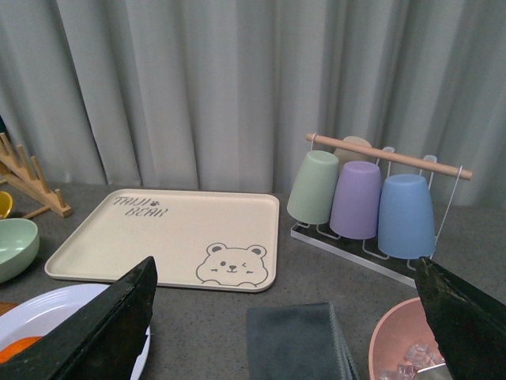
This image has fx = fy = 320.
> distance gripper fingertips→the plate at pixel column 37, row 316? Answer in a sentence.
That's about 445 millimeters.
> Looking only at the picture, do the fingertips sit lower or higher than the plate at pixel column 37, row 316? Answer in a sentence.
The fingertips are higher in the picture.
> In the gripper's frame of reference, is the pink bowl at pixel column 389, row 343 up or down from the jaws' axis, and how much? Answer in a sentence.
The gripper should go 236 millimeters down.
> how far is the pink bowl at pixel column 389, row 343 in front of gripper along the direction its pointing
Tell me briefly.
Looks like 134 millimeters.
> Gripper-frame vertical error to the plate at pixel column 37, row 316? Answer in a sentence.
The gripper should go 273 millimeters down.
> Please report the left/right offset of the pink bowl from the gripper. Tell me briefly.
Best guess: 137 millimeters to the right.
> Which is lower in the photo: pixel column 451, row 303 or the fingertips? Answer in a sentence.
Pixel column 451, row 303 is lower in the photo.
